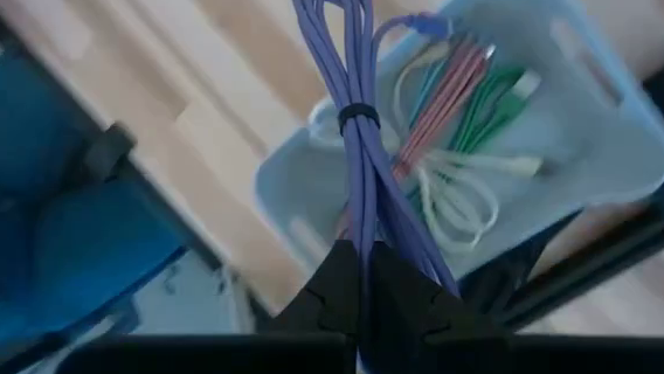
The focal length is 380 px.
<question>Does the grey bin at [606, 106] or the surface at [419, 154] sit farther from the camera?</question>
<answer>The surface at [419, 154]</answer>
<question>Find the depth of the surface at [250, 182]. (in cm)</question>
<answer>Roughly 33.9 cm</answer>
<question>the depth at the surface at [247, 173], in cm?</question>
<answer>Roughly 33.7 cm</answer>
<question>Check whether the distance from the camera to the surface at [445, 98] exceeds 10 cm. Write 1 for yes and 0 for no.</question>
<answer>1</answer>
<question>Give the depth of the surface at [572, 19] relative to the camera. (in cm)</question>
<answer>Roughly 18.6 cm</answer>
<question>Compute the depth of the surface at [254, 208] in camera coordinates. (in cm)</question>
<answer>Roughly 34.5 cm</answer>
